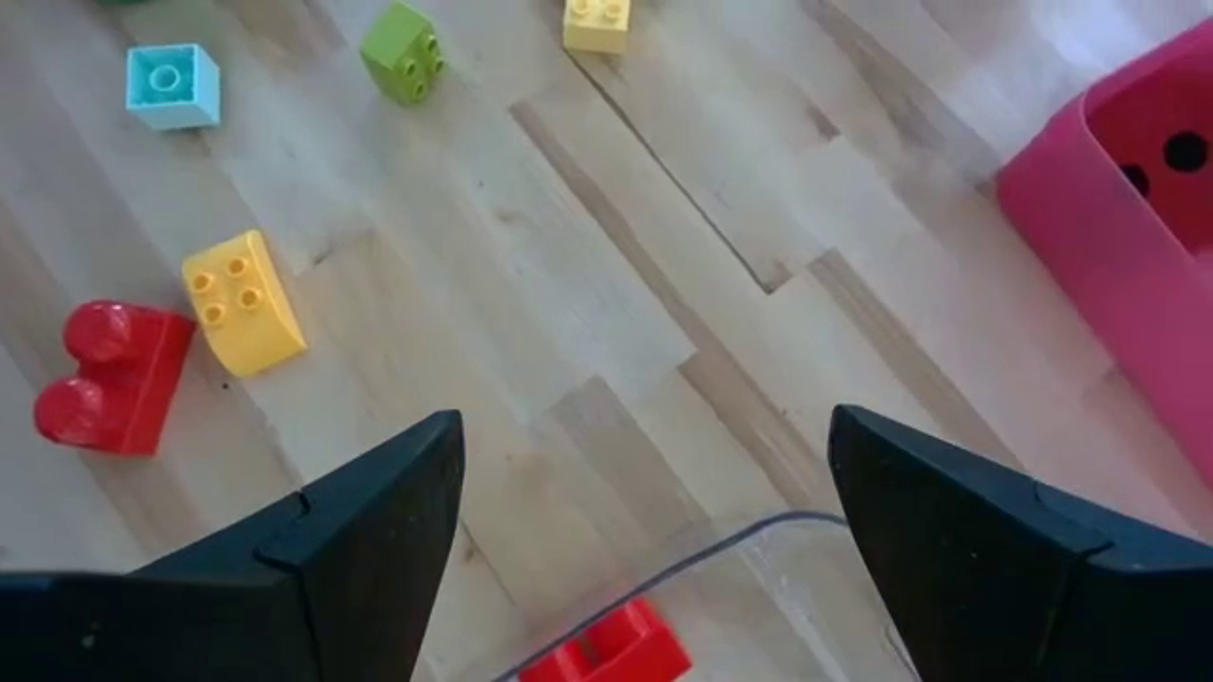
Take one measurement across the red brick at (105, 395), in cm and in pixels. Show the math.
Real span ~ 6.0 cm
Opposite edges: (88, 447), (136, 305)
Span in pixels = sqrt((136 - 88)**2 + (447 - 305)**2) = 150 px
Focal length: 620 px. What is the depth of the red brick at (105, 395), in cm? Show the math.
Depth = focal length * real span / span in pixels = 620 * 6.0 / 150 = 24.8 cm
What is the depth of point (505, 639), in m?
0.263
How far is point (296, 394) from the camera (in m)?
0.281
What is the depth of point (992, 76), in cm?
32.9
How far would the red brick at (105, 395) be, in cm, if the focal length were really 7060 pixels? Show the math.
Depth = focal length * real span / span in pixels = 7060 * 6.0 / 150 = 282.4 cm
